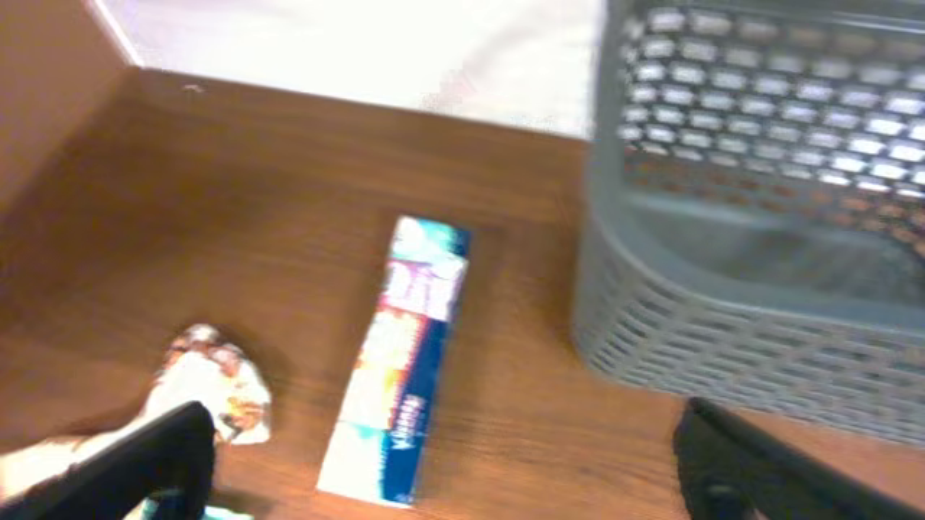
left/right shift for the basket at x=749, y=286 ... 0.127 m to the right
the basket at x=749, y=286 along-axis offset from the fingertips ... 0.111 m
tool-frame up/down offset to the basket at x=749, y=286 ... 0.029 m down
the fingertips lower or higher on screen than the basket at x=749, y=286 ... lower
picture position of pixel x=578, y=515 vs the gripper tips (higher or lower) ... lower
